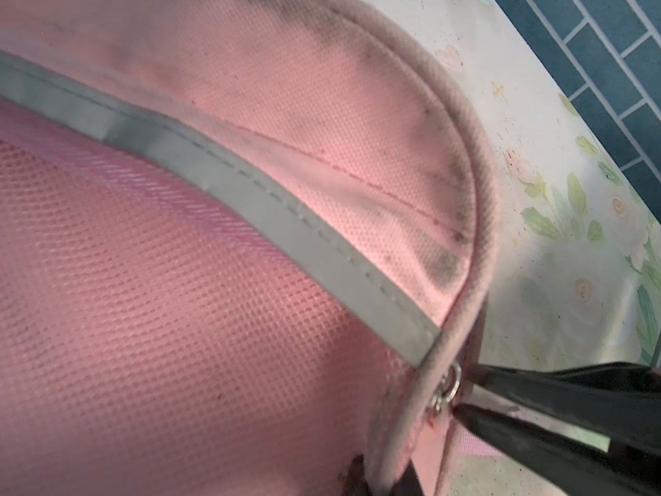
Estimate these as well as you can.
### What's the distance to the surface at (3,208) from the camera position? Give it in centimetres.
Maybe 10.4 cm.

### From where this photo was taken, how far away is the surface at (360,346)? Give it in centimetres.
Its depth is about 8.6 cm.

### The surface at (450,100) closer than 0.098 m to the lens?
yes

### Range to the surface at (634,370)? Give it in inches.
The depth is 4.1 in.

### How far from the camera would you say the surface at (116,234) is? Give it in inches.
About 3.9 in.

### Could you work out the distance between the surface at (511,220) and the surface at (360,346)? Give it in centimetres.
It comes to 30.1 cm.

